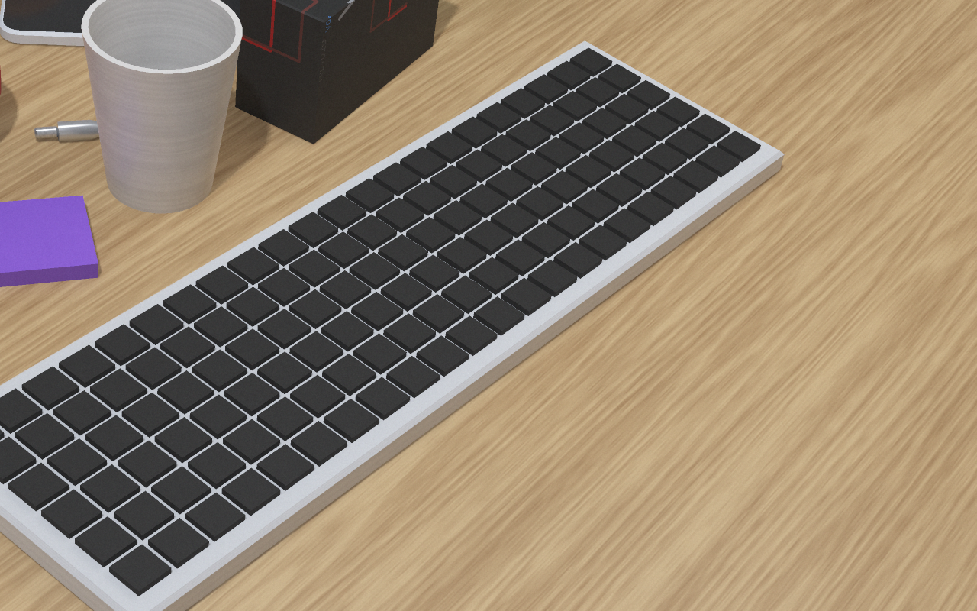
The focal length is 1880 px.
If I drew a straight line from the keyboard at pixel (351, 329) to the plug at pixel (69, 130), how long would it be?
A) 561 mm
B) 329 mm
C) 113 mm
D) 193 mm
D
camera to the plug at pixel (69, 130) longer than camera to pixel (428, 493)?
A) Yes
B) No
A
Between the cup at pixel (161, 107) and pixel (37, 512), what's the distance?
A) 415 mm
B) 201 mm
C) 856 mm
B
What's the camera depth reading for the keyboard at pixel (351, 329)?
A) 251 mm
B) 804 mm
C) 140 mm
D) 450 mm
B
the cup at pixel (161, 107) vs pixel (782, 107), which is further away
A) the cup at pixel (161, 107)
B) pixel (782, 107)
B
Please give distance of pixel (972, 539) from pixel (150, 1).
A) 270 mm
B) 434 mm
B
Does pixel (150, 1) appear closer to the camera than pixel (37, 512) in this picture?
A) No
B) Yes
A
